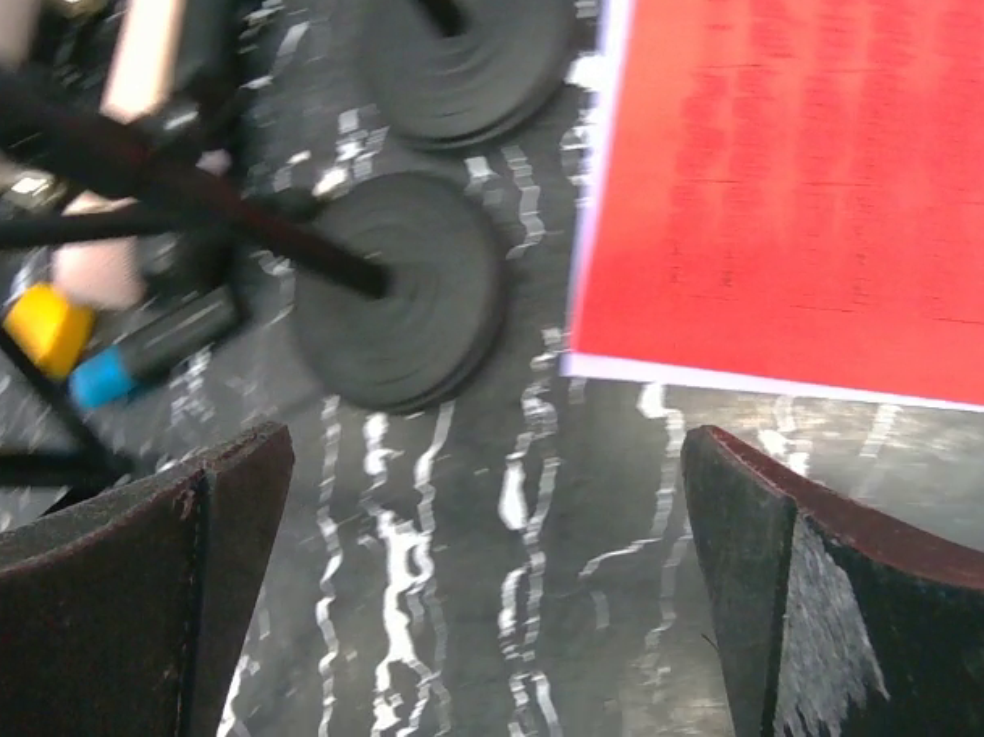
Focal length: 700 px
Robot, how far are your fingertips from the blue cap located at x=102, y=382?
A: 12.0 inches
B: 18.6 inches
-> A
